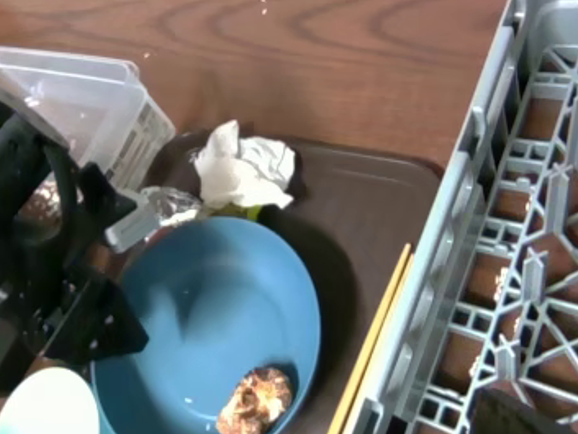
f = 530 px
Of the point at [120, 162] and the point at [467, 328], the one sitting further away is the point at [120, 162].
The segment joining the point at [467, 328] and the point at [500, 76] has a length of seventeen centimetres.
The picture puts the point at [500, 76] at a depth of thirty-eight centimetres.
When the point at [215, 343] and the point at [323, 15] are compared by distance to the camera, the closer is the point at [215, 343].
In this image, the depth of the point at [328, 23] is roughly fifty-six centimetres.
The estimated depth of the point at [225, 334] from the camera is forty-five centimetres.
